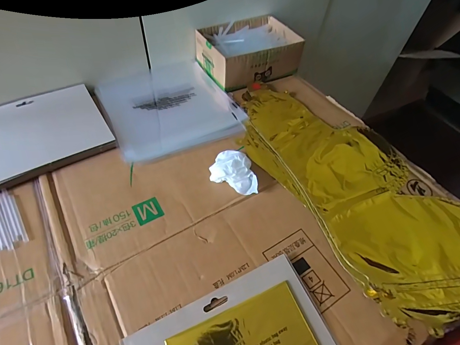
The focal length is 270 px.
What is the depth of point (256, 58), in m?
0.539
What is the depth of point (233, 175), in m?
0.382
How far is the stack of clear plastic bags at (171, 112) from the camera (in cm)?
50.2
